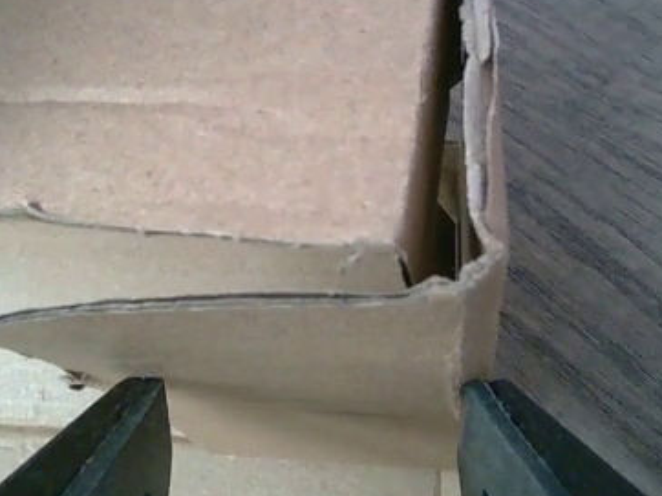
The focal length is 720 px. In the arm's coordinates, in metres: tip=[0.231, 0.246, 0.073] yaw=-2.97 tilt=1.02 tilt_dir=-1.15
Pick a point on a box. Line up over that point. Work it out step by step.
Box: at (136, 110)
Going straight down, the gripper lands at: (313, 422)
Gap right in the picture ≈ -0.005 m
Gap up in the picture ≈ 0.026 m
Picture right, in the arm's axes = (cos(yaw), sin(yaw)) = (cos(-2.97), sin(-2.97)) = (-0.985, -0.171)
Picture up, in the arm's axes = (-sin(yaw), cos(yaw)) = (0.171, -0.985)
Move = gap right × picture right + gap up × picture up = -0.005 × (-0.985, -0.171) + 0.026 × (0.171, -0.985) = (0.009, -0.025) m
Goal = tip + move = (0.231, 0.246) + (0.009, -0.025) = (0.240, 0.221) m
Length of the move = √(0.009² + (-0.025)²) = 0.027 m
Lined up to begin with (within 0.02 m)? 0.027 ≥ 0.02, so no
